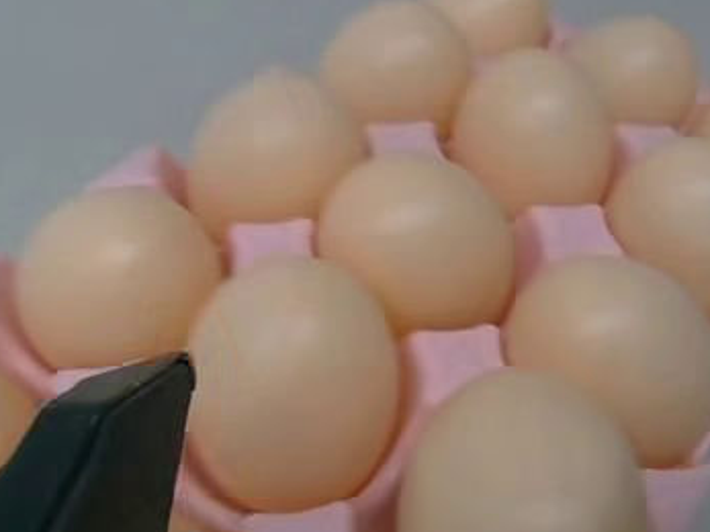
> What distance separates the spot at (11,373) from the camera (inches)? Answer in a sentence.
From where the picture was taken, the spot at (11,373) is about 5.6 inches away.
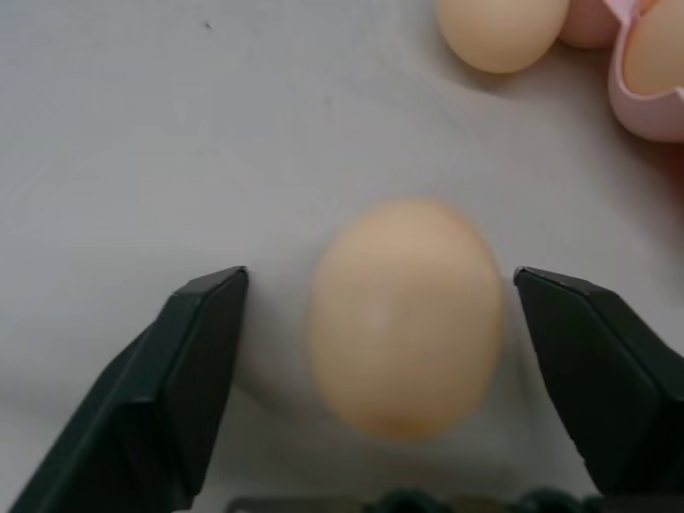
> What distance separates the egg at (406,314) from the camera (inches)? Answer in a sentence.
From where the picture was taken, the egg at (406,314) is about 3.0 inches away.
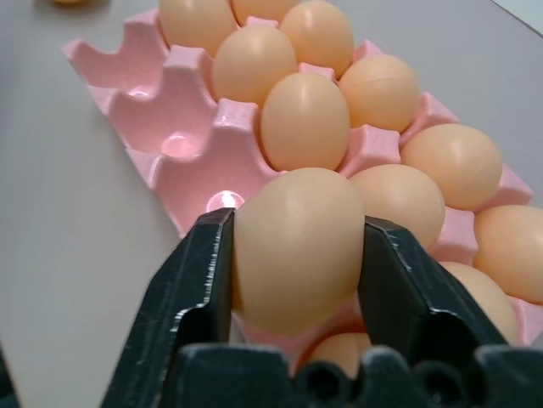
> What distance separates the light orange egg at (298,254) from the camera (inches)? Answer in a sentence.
From where the picture was taken, the light orange egg at (298,254) is about 3.2 inches away.
